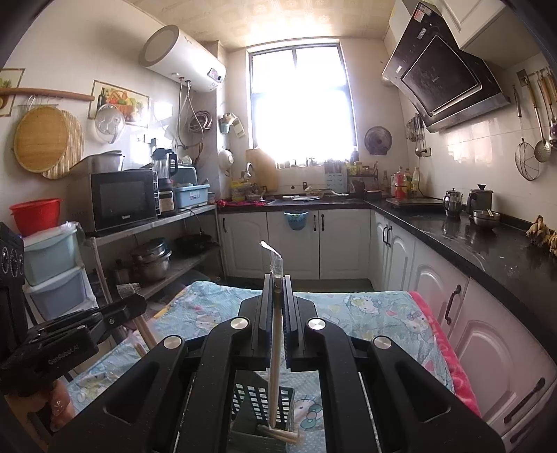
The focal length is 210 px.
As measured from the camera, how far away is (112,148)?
3.303ft

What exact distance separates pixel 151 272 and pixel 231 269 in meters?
0.878

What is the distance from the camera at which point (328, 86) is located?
192.4 cm

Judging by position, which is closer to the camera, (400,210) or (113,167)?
(113,167)

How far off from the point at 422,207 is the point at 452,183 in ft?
1.494

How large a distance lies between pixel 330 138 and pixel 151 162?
5.608ft

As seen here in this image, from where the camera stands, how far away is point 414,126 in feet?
4.918

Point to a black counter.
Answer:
(487, 244)

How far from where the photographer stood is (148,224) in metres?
0.967

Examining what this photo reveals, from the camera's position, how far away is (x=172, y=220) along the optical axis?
1.181m

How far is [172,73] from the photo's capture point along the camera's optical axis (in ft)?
4.011

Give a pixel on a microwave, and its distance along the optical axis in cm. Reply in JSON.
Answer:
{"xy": [121, 201], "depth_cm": 80.6}

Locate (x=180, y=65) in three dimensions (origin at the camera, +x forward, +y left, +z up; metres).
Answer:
(1.164, 0.748, 1.269)

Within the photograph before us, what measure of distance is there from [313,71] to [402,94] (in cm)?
101.2

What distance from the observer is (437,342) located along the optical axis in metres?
0.319

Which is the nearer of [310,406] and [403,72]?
[310,406]

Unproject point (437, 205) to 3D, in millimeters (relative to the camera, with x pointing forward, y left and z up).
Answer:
(950, -903, 134)

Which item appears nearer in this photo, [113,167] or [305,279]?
[113,167]

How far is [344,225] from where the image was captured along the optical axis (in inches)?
62.03
